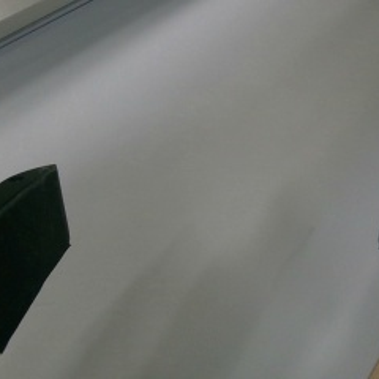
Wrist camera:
1. Guess how far the pale grey mat near [220, 158] is from the lens.
0.167 meters
2. If you measured straight from point [168, 321] to the pale grey mat near [220, 158] with a ruler, what would you get?
0.078 meters
3. Point [226, 265] or point [198, 174]: which one is nearer the camera?
point [226, 265]
4. Checking: how far is point [168, 321] from my camera right now?
0.128 meters
5. Point [370, 225] is how far from the camera?
0.147 meters
6. What's the depth of point [179, 49] in this frame?
0.210 meters
